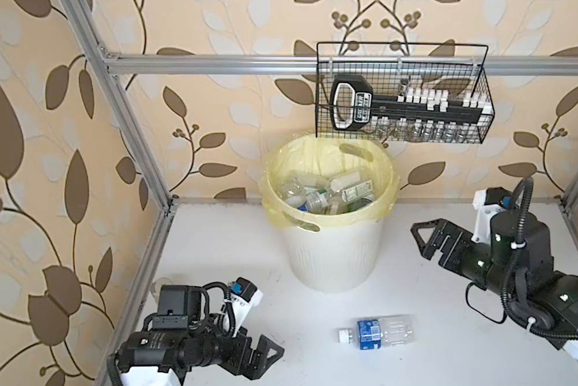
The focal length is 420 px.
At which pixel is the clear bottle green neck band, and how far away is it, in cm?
(363, 191), 95.7 cm
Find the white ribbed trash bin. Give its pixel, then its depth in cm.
(334, 258), 91.9 cm
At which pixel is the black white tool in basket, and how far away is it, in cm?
(354, 105), 84.8 cm
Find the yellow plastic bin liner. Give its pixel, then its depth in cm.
(327, 154), 99.4 cm
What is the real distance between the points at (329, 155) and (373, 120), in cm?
15.6
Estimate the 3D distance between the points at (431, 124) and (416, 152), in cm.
26.3
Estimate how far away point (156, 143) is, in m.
1.113
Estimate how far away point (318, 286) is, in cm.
103.9
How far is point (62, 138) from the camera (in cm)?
83.1
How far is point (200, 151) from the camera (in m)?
1.133
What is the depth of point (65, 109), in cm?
82.6
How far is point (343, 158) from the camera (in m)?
0.996
